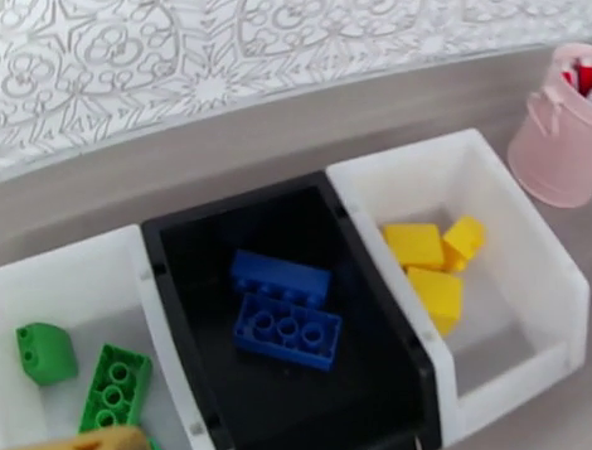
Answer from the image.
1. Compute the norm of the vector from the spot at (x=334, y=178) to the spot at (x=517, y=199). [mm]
124 mm
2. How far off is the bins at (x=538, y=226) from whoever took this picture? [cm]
32.0 cm
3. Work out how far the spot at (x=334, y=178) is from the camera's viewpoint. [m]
0.328 m
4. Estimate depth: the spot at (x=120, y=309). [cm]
34.5 cm
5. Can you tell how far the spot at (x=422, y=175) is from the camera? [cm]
36.7 cm
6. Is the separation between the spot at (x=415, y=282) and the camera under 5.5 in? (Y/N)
N
